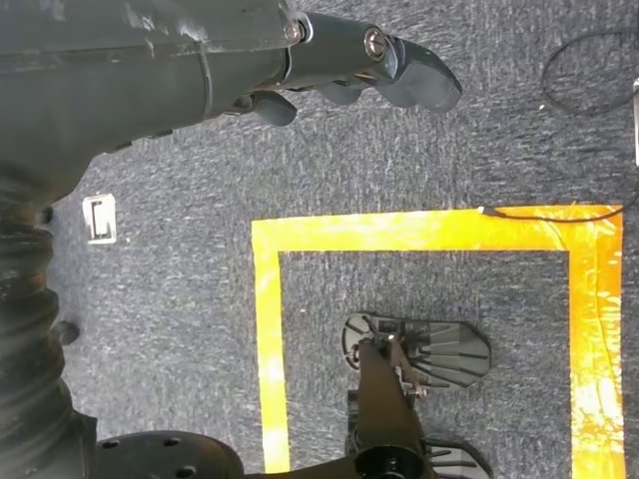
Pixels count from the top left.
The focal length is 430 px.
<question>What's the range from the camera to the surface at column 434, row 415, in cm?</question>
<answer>63.0</answer>
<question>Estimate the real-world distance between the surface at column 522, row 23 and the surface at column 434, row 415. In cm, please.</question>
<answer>56.2</answer>
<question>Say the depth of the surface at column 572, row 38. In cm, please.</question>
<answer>51.2</answer>
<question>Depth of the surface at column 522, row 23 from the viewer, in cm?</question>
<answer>54.2</answer>
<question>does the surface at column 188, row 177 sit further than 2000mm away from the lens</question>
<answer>no</answer>
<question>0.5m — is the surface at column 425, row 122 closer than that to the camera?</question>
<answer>no</answer>
